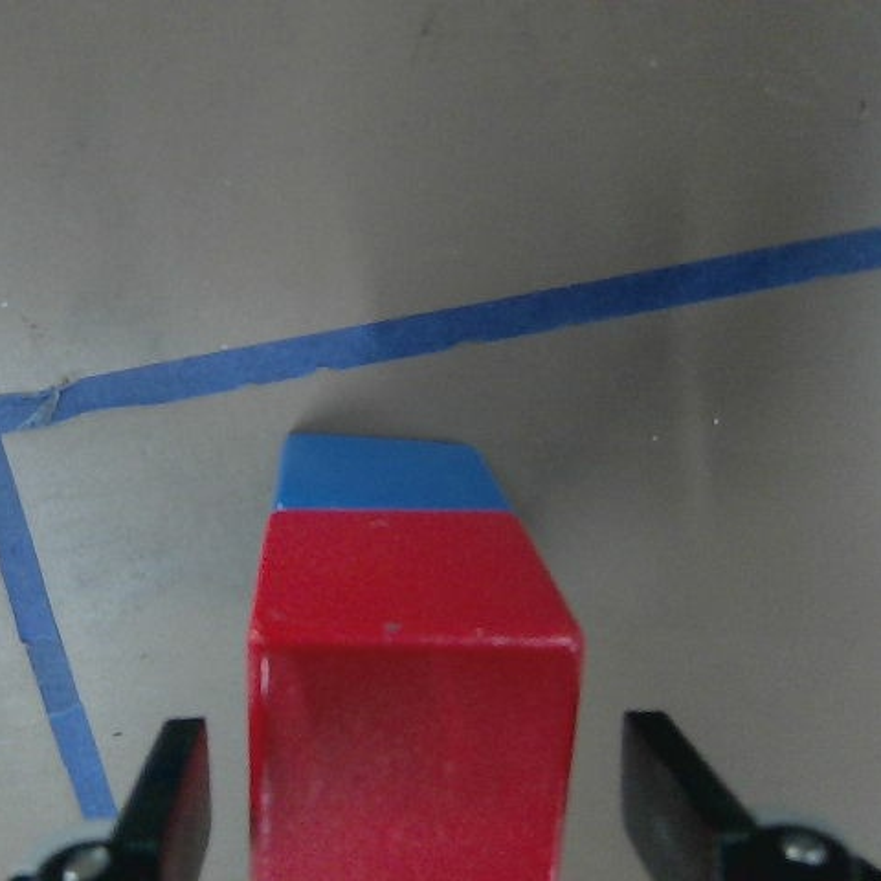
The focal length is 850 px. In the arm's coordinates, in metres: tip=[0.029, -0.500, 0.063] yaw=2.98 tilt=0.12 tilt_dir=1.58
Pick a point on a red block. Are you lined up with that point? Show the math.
Red block: at (415, 641)
Spot straight below the gripper: (411, 747)
Offset right in the image ≈ -0.002 m
Offset up in the image ≈ 0.038 m
Image right, in the arm's axes = (cos(yaw), sin(yaw)) = (cos(2.98), sin(2.98)) = (-0.987, 0.161)
Image up, in the arm's axes = (-sin(yaw), cos(yaw)) = (-0.161, -0.987)
Move = offset right · image right + offset up · image up = -0.002 · (-0.987, 0.161) + 0.038 · (-0.161, -0.987) = (-0.004, -0.038) m
New position = tip + move = (0.029, -0.500) + (-0.004, -0.038) = (0.025, -0.538) m
Length of the move = √((-0.004)² + (-0.038)²) = 0.038 m
Lined up (within 0.02 m)? 0.038 ≥ 0.02, so no
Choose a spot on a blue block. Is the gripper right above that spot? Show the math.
Blue block: at (331, 472)
Spot straight below the gripper: (411, 747)
Offset right in the image ≈ -0.013 m
Offset up in the image ≈ 0.044 m
Image right, in the arm's axes = (cos(yaw), sin(yaw)) = (cos(2.98), sin(2.98)) = (-0.987, 0.161)
Image up, in the arm's axes = (-sin(yaw), cos(yaw)) = (-0.161, -0.987)
Move = offset right · image right + offset up · image up = -0.013 · (-0.987, 0.161) + 0.044 · (-0.161, -0.987) = (0.006, -0.046) m
New position = tip + move = (0.029, -0.500) + (0.006, -0.046) = (0.035, -0.546) m
Length of the move = √(0.006² + (-0.046)²) = 0.046 m
Lined up (within 0.02 m)? 0.046 ≥ 0.02, so no
